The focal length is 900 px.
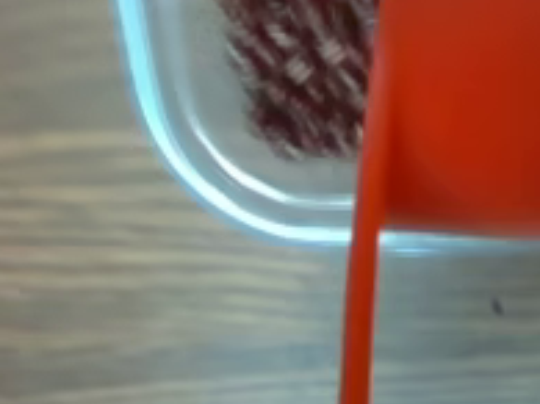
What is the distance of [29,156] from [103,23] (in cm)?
5.1

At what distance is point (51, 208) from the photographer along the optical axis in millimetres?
298

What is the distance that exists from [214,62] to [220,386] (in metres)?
0.12

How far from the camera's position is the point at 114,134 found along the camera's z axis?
11.25 inches

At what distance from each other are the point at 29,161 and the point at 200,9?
0.11 meters

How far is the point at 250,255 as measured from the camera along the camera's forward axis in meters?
0.28

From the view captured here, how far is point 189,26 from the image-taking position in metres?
0.21

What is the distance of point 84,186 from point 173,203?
2.9 cm

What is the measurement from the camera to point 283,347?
290 millimetres

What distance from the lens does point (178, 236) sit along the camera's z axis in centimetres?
29.0

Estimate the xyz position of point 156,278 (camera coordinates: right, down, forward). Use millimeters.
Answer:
(-36, 25, 296)

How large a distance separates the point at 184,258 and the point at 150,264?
1.2 centimetres

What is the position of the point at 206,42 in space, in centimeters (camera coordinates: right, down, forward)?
(-1.4, -3.8, 21.6)

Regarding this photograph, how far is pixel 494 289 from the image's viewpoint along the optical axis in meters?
0.27

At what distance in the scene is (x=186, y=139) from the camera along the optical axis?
20.3 cm

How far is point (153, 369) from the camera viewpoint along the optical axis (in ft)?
1.00

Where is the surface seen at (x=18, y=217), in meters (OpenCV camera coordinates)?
(-0.081, 0.005, 0.302)

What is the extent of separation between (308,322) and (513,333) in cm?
6.4
